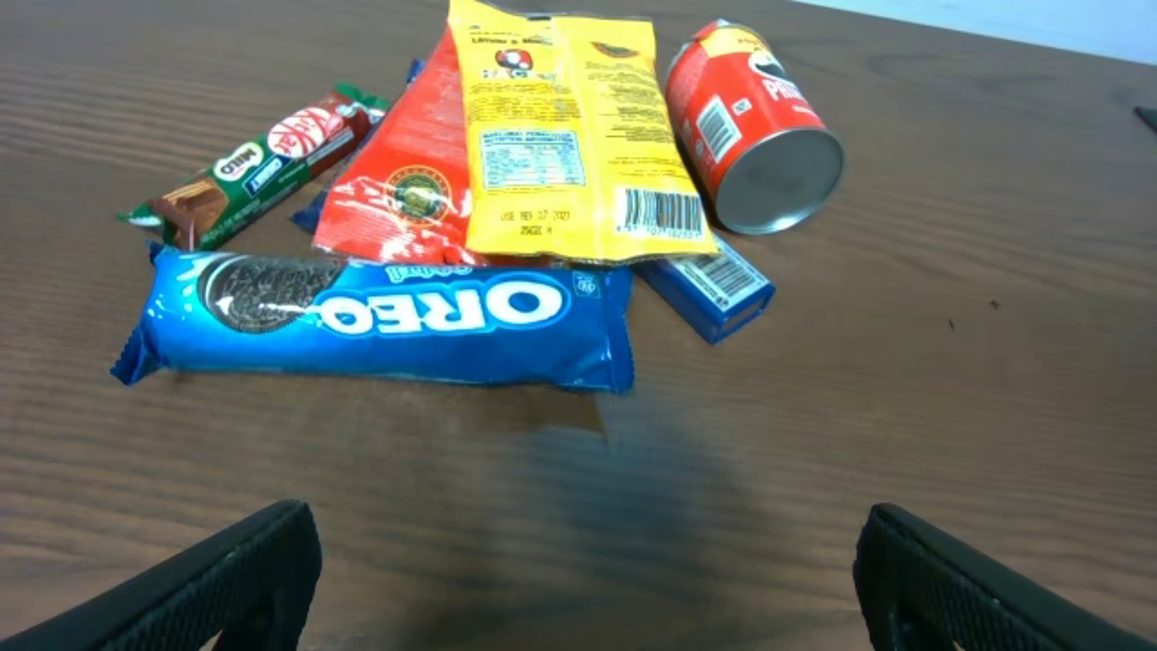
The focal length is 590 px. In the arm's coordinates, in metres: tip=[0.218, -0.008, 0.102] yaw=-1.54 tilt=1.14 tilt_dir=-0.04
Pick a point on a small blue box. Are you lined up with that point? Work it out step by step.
Small blue box: pixel (716, 290)
Spot straight below the gripper: below the image
Error right in the image ≈ 0.077 m
Error up in the image ≈ 0.146 m
Image right, in the arm's axes = (cos(yaw), sin(yaw)) = (cos(-1.54), sin(-1.54)) = (0.031, -1.000)
Image up, in the arm's axes = (-sin(yaw), cos(yaw)) = (1.000, 0.031)
Move = error right × image right + error up × image up = 0.077 × (0.031, -1.000) + 0.146 × (1.000, 0.031) = (0.148, -0.072) m
New position = tip + move = (0.218, -0.008) + (0.148, -0.072) = (0.366, -0.080) m
Distance to move = √(0.148² + (-0.072)²) = 0.165 m
Lined up (within 0.02 m)? 0.165 ≥ 0.02, so no
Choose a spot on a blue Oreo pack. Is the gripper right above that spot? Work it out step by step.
Blue Oreo pack: pixel (246, 313)
Spot straight below the gripper: below the image
Error right in the image ≈ -0.104 m
Error up in the image ≈ 0.095 m
Image right, in the arm's axes = (cos(yaw), sin(yaw)) = (cos(-1.54), sin(-1.54)) = (0.031, -1.000)
Image up, in the arm's axes = (-sin(yaw), cos(yaw)) = (1.000, 0.031)
Move = error right × image right + error up × image up = -0.104 × (0.031, -1.000) + 0.095 × (1.000, 0.031) = (0.092, 0.107) m
New position = tip + move = (0.218, -0.008) + (0.092, 0.107) = (0.310, 0.099) m
Distance to move = √(0.092² + 0.107²) = 0.141 m
Lined up (within 0.02 m)? 0.141 ≥ 0.02, so no
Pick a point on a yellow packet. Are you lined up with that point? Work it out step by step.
Yellow packet: pixel (581, 181)
Spot straight below the gripper: below the image
Error right in the image ≈ 0.009 m
Error up in the image ≈ 0.168 m
Image right, in the arm's axes = (cos(yaw), sin(yaw)) = (cos(-1.54), sin(-1.54)) = (0.031, -1.000)
Image up, in the arm's axes = (-sin(yaw), cos(yaw)) = (1.000, 0.031)
Move = error right × image right + error up × image up = 0.009 × (0.031, -1.000) + 0.168 × (1.000, 0.031) = (0.168, -0.004) m
New position = tip + move = (0.218, -0.008) + (0.168, -0.004) = (0.386, -0.012) m
Distance to move = √(0.168² + (-0.004)²) = 0.168 m
Lined up (within 0.02 m)? 0.168 ≥ 0.02, so no
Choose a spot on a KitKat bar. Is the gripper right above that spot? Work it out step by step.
KitKat bar: pixel (199, 214)
Spot straight below the gripper: below the image
Error right in the image ≈ -0.152 m
Error up in the image ≈ 0.162 m
Image right, in the arm's axes = (cos(yaw), sin(yaw)) = (cos(-1.54), sin(-1.54)) = (0.031, -1.000)
Image up, in the arm's axes = (-sin(yaw), cos(yaw)) = (1.000, 0.031)
Move = error right × image right + error up × image up = -0.152 × (0.031, -1.000) + 0.162 × (1.000, 0.031) = (0.157, 0.157) m
New position = tip + move = (0.218, -0.008) + (0.157, 0.157) = (0.375, 0.149) m
Distance to move = √(0.157² + 0.157²) = 0.222 m
Lined up (within 0.02 m)? 0.222 ≥ 0.02, so no
